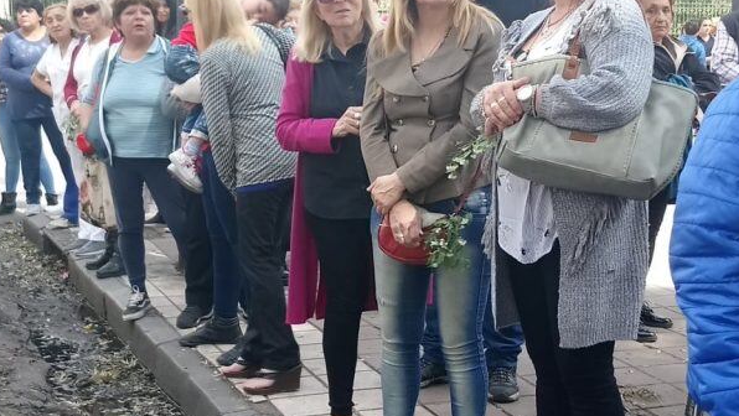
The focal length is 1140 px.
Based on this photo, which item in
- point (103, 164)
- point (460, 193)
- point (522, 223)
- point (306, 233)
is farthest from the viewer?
point (103, 164)

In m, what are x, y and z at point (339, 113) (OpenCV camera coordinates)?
(-0.11, -0.36, 4.30)

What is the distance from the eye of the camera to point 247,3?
6.12 metres

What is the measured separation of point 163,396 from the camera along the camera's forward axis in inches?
229

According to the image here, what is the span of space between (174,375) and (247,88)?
4.95ft

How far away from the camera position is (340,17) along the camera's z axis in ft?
14.0

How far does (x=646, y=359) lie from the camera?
5668 mm

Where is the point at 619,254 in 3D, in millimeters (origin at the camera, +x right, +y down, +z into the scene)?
(669, 124, 3055)

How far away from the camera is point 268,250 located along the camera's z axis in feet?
17.1

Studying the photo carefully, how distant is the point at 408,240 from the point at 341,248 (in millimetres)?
566

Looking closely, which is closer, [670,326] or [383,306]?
[383,306]

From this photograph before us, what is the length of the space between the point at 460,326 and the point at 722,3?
40574 millimetres

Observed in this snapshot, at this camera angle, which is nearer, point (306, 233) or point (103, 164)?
point (306, 233)

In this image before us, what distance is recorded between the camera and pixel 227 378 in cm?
541

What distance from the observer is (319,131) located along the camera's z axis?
4.23 meters

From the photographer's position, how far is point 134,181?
22.0 ft

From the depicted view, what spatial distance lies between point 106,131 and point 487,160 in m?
3.51

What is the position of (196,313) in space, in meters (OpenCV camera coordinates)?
(-0.96, 0.59, 6.40)

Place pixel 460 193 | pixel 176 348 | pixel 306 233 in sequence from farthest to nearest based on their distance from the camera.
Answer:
pixel 176 348 > pixel 306 233 > pixel 460 193

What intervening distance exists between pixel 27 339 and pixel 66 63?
265cm

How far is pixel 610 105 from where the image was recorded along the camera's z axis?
2.91 meters

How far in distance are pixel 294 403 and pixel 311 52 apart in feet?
5.29

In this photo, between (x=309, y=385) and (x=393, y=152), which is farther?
(x=309, y=385)
